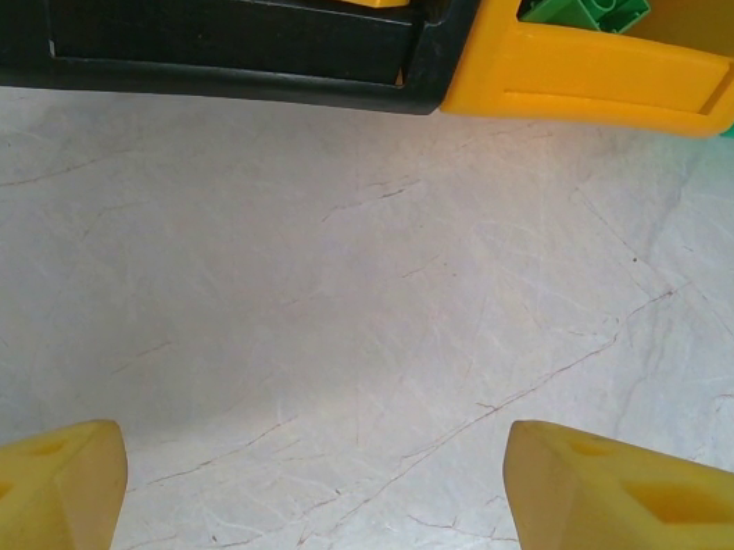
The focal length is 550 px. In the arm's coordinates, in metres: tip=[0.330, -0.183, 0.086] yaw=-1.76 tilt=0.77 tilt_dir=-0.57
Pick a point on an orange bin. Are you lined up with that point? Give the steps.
Orange bin: at (684, 71)
Spot straight below the gripper: (233, 426)
Gap right in the picture ≈ 0.138 m
Gap up in the picture ≈ 0.110 m
Picture right, in the arm's axes = (cos(yaw), sin(yaw)) = (cos(-1.76), sin(-1.76)) = (-0.188, -0.982)
Picture up, in the arm's axes = (-sin(yaw), cos(yaw)) = (0.982, -0.188)
Move = gap right × picture right + gap up × picture up = 0.138 × (-0.188, -0.982) + 0.110 × (0.982, -0.188) = (0.082, -0.156) m
New position = tip + move = (0.330, -0.183) + (0.082, -0.156) = (0.412, -0.339) m
Distance to move = √(0.082² + (-0.156)²) = 0.176 m
Lined up (within 0.02 m)? 0.176 ≥ 0.02, so no
